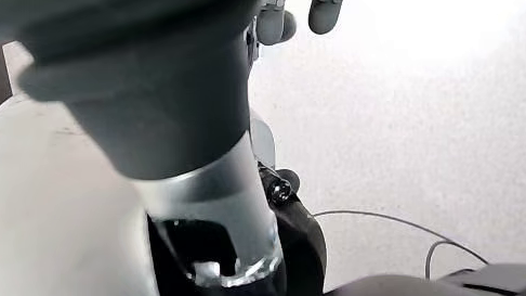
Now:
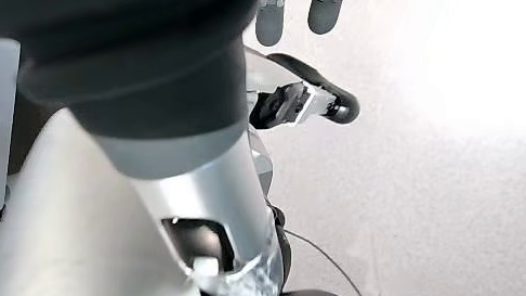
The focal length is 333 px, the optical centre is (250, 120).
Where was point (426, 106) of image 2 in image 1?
out of view
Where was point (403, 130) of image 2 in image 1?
[390, 22]
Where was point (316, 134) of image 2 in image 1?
[311, 69]
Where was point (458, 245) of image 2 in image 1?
[494, 108]
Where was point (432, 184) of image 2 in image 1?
[442, 61]
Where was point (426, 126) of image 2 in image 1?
[411, 6]
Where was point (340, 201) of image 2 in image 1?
[362, 123]
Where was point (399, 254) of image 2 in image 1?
[443, 147]
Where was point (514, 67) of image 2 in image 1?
out of view
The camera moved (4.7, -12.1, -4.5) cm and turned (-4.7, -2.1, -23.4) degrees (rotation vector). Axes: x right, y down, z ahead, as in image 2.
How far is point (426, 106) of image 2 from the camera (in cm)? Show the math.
Same point in image 1: out of view, so can't triangulate
Estimated depth ≈ 59.7 cm
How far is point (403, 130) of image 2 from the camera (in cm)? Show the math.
Same point in image 1: (390, 22)
Lens distortion: small
With the camera's turn undone = (390, 22) rotated by (4.7, 2.1, 23.4) degrees = (442, 60)
Shift in y = 60 - 130 = -70 px
Pixels from centre = 60 - 120 = -60 px
Depth = (focal length · move down - pixels from centre · move ahead) / shift = (333 · (-12.1) - (-60) · (-4.5)) / (-70) = (-4029.3 - 270) / (-70) = -4299.3 / (-70) = 61.4 cm
